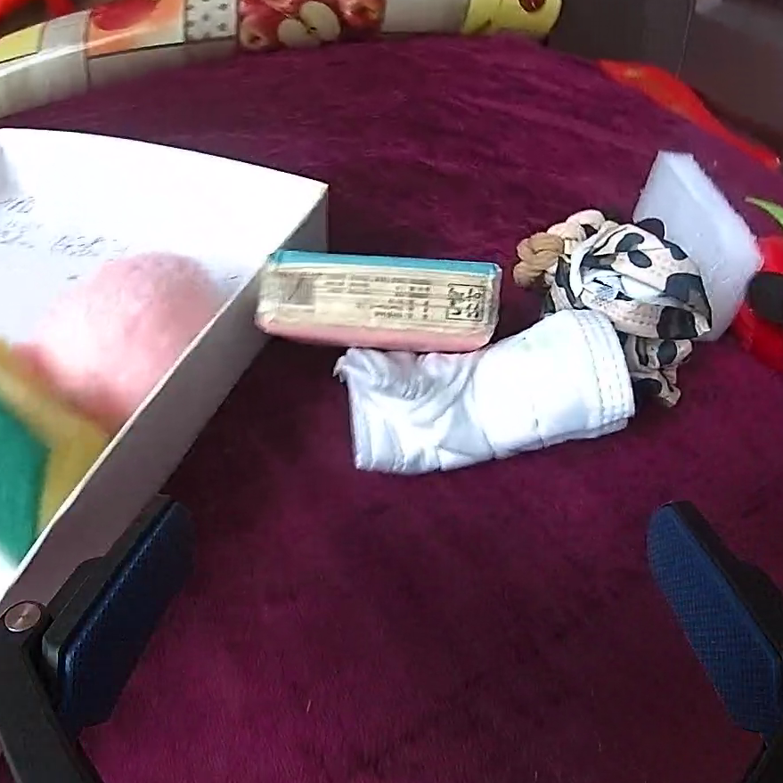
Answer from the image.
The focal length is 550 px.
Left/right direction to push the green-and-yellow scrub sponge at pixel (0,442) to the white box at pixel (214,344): right.
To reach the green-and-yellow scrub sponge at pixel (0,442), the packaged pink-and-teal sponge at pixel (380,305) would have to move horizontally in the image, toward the left.
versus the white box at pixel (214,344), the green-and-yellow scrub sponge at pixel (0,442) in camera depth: closer
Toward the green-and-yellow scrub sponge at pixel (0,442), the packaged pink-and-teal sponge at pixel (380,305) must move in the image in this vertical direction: down.
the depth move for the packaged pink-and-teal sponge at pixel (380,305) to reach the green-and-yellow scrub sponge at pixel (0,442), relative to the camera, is closer
